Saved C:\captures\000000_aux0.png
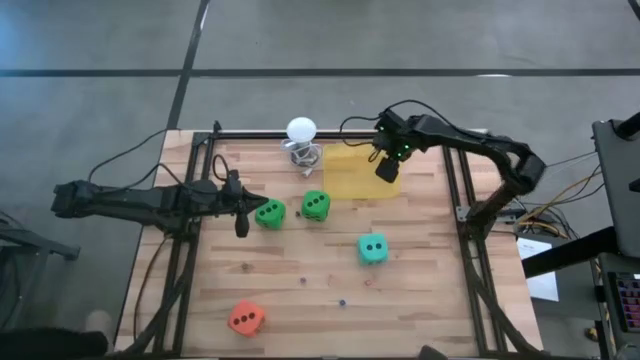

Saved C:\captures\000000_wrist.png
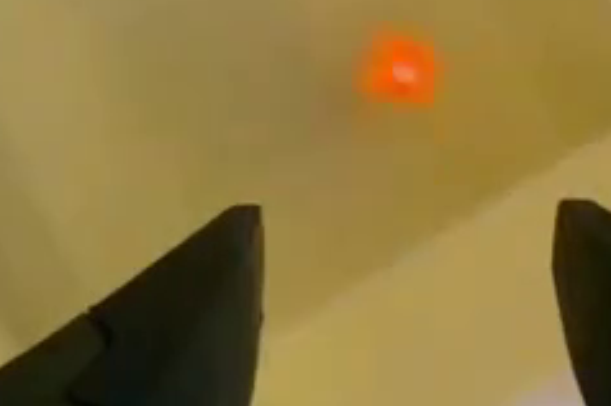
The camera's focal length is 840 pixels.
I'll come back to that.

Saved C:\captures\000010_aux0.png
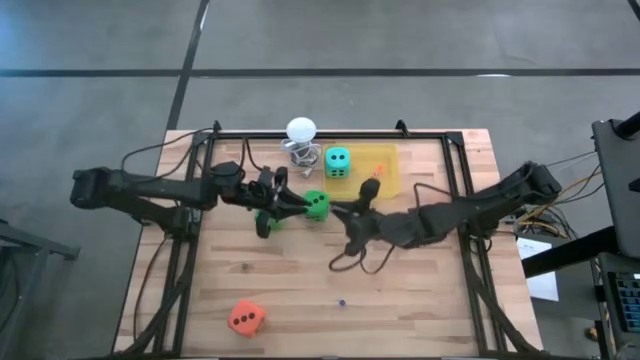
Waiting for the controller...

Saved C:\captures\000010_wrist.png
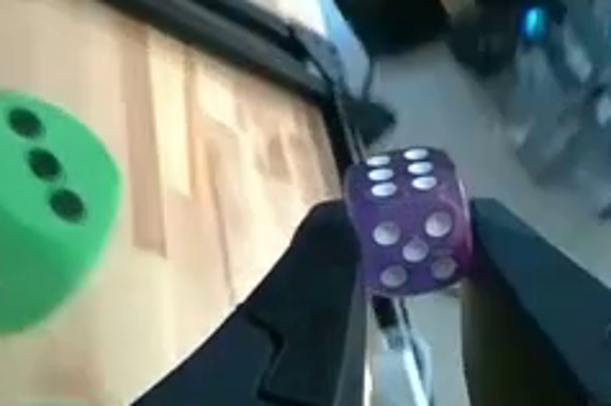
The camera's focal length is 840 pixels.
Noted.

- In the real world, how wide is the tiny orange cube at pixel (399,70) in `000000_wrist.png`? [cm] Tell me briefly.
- Best guess: 1.8 centimeters.
